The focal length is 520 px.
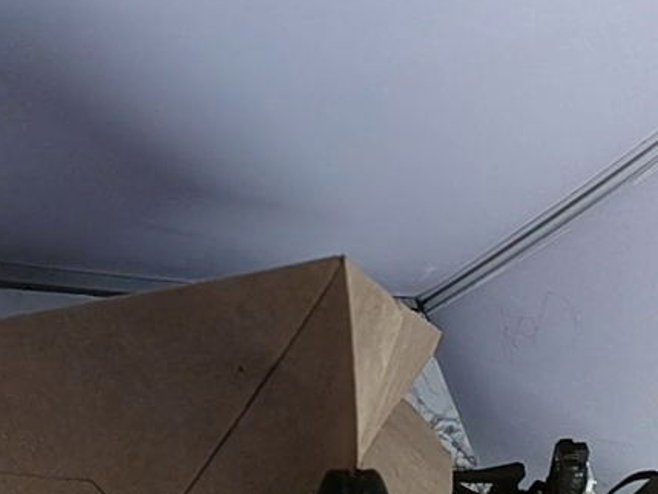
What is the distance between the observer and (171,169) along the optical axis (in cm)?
45.6

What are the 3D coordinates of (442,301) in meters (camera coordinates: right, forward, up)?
(0.217, 0.977, -0.105)

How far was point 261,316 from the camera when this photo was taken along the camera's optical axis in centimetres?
12.9

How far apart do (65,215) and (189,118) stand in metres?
0.17

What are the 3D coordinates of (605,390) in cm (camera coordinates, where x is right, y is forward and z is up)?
(44.6, 74.1, -23.9)

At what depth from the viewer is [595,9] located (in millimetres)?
424

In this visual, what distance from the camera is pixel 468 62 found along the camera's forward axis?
44.7cm

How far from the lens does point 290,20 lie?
0.35m

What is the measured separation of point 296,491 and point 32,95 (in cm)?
35.3

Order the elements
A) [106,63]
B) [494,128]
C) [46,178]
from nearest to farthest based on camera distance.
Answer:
[106,63]
[46,178]
[494,128]

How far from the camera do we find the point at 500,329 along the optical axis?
895 mm

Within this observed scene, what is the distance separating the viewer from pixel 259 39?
36.0 centimetres

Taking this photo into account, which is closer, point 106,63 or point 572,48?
point 106,63

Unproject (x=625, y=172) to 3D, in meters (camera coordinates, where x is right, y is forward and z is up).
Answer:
(0.479, 0.739, 0.116)

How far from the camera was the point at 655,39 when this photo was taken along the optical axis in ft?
1.60

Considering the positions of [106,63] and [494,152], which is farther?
[494,152]

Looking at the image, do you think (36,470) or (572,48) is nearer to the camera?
(36,470)

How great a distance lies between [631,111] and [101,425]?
726 millimetres

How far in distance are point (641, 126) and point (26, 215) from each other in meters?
0.81

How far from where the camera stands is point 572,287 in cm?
80.6

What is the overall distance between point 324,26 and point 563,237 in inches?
24.91

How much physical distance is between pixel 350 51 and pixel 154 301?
318mm

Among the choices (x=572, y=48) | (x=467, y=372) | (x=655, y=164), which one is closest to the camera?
(x=572, y=48)
